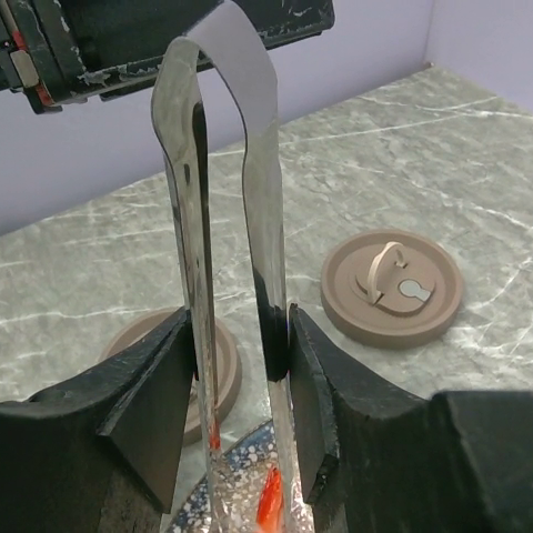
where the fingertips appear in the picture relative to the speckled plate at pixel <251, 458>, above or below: Above.
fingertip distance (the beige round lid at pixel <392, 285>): 24.3cm.
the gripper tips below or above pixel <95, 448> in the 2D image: Above.
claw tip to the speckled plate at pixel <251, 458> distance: 17.7cm.
